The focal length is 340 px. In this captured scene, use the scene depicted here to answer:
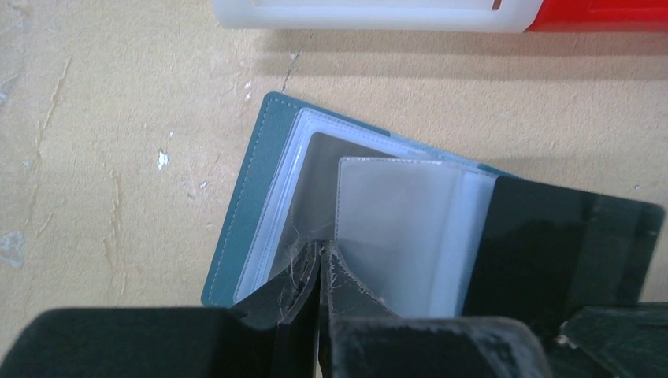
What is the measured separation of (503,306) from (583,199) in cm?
5.4

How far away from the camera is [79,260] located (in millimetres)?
160

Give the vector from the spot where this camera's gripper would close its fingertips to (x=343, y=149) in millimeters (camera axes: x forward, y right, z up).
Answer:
(2, 9, 44)

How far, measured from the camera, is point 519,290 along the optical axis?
14.0 centimetres

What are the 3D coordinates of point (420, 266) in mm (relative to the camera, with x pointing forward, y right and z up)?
(150, 36, -33)

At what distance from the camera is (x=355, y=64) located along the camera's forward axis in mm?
155

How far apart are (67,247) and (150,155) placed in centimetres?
6.1

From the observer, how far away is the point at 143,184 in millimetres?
159

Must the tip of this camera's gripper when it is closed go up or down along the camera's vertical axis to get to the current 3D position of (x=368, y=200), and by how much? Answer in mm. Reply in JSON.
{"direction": "up", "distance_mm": 21}

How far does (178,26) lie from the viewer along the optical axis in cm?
15.6

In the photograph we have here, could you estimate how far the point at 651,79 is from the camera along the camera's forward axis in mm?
153

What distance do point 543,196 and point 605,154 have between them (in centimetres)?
4.5

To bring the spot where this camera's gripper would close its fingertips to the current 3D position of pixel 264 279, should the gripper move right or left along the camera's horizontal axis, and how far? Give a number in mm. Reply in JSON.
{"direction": "left", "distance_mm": 26}

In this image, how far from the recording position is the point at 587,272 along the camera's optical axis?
0.428 ft

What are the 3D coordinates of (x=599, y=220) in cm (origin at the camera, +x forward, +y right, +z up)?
(13.0, 10.2, -1.1)

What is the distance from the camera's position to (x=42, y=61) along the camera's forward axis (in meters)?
0.16

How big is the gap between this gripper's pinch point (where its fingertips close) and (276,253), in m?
0.02

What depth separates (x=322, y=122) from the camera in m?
0.15

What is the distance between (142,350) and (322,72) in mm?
144

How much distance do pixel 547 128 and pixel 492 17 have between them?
6.2cm

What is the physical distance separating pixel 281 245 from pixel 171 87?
90mm

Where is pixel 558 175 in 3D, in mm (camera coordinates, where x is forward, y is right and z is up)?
(155, 102, 8)
